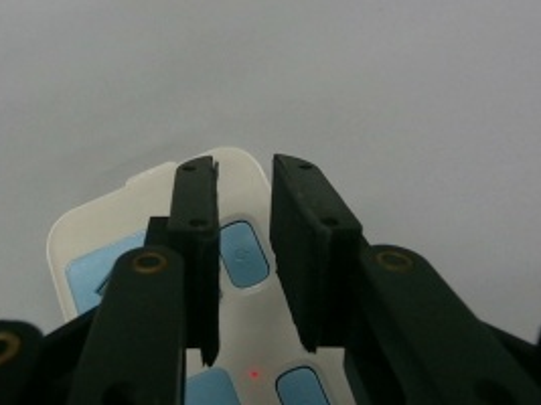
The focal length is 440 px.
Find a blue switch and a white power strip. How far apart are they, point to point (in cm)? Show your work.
Blue switch: pixel (292, 379), depth ≈ 11.5 cm
White power strip: pixel (264, 371), depth ≈ 11.6 cm
Gap in the image plane ≈ 0.8 cm
Depth gap = 11.6 − 11.5 = 0.1 cm
Straight-line distance = √(gap in the image plane² + depth gap²) = √(0.8² + 0.1²) = 0.8 cm
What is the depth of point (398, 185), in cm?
15.3
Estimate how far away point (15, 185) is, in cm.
17.0
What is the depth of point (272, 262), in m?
0.12
